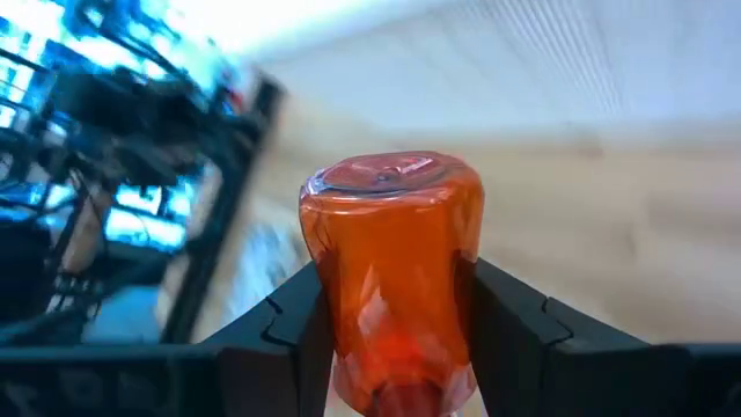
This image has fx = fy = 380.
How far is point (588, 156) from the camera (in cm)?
31.5
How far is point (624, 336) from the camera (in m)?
0.06
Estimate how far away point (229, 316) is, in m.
0.58
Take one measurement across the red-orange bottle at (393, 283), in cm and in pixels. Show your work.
Actual span ≈ 3.5 cm
Endpoints: (321, 283), (470, 283)
Span in pixels = 470 − 321 = 149 px
